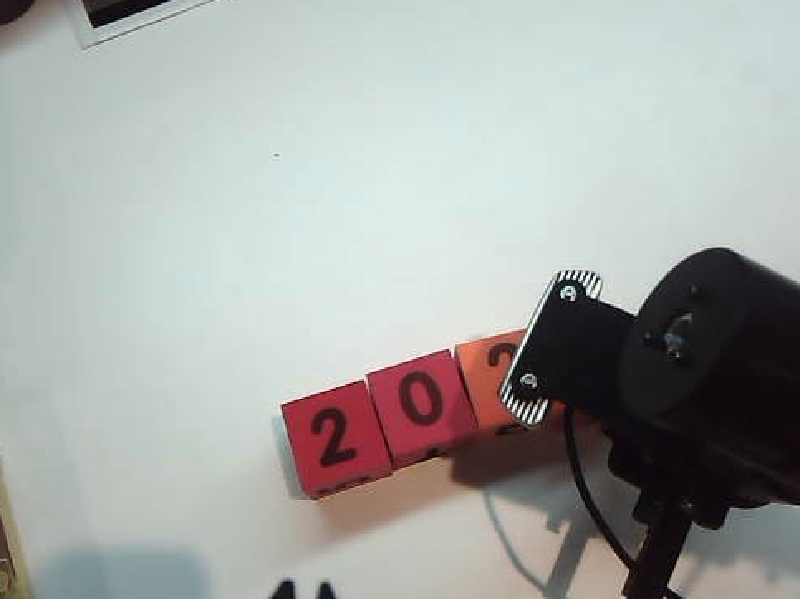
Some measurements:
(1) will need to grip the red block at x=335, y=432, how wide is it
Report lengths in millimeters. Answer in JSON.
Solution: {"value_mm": 51}
